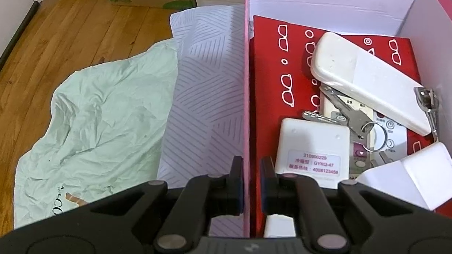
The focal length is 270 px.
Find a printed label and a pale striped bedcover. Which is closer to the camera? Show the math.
Printed label: at (314, 164), depth ≈ 19.2 cm
Pale striped bedcover: at (203, 78), depth ≈ 27.9 cm
Comparison: 19.2 < 27.9
Closer: printed label
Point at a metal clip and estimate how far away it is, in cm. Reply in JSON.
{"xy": [428, 100], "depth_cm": 23.8}
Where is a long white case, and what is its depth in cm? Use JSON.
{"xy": [367, 82], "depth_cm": 22.9}
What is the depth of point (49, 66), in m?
0.762
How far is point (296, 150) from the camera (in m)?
0.198
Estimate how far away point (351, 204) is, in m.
0.076
